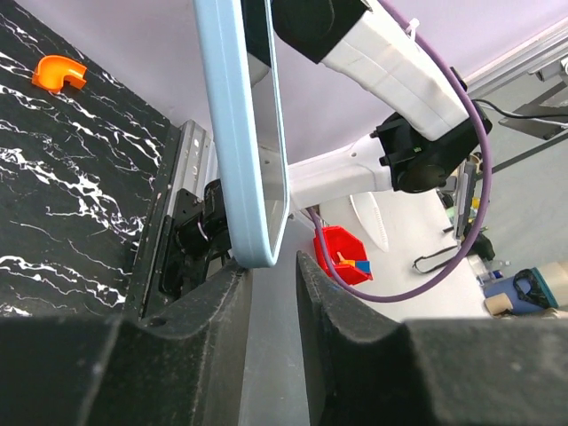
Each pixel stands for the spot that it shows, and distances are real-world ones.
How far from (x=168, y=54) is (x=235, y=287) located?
60.9cm

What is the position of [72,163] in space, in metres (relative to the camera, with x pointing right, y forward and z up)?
(-0.275, 0.462, 0.070)

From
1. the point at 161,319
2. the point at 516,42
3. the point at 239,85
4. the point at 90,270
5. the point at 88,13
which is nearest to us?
the point at 161,319

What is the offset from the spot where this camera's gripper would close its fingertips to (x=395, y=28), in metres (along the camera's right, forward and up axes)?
(0.101, 0.141, 0.176)

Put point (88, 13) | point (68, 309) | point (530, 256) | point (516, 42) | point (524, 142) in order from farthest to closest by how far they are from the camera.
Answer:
point (524, 142) > point (530, 256) > point (516, 42) > point (88, 13) > point (68, 309)

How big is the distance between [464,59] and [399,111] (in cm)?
41.0

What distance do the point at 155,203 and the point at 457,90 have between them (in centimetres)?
44.0

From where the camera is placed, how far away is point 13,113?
0.428 meters

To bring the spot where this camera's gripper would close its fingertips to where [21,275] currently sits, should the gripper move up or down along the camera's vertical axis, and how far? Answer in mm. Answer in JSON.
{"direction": "down", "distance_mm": 44}

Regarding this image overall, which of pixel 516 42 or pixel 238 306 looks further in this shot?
pixel 516 42

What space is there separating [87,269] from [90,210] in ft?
0.271

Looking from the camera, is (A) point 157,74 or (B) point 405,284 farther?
(B) point 405,284

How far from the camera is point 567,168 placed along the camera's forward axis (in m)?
2.248

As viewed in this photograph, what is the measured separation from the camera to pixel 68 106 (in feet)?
1.630

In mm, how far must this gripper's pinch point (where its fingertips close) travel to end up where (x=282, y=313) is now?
565

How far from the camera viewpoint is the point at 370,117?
0.747m

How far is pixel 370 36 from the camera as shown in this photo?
27.5 cm

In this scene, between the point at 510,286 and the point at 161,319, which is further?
the point at 510,286

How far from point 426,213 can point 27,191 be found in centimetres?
239.1

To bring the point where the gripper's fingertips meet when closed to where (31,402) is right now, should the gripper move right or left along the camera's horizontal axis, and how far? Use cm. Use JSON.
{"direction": "left", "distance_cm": 1.9}

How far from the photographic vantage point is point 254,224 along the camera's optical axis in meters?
0.108

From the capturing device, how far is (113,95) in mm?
581

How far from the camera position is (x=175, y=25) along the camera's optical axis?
22.06 inches

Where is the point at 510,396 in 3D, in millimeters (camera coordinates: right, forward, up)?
(20, 30, -16)

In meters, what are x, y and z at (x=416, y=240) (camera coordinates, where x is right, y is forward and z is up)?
(0.942, 2.349, -0.164)

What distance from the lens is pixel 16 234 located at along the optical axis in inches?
14.55

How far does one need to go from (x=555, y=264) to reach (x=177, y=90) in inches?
86.77
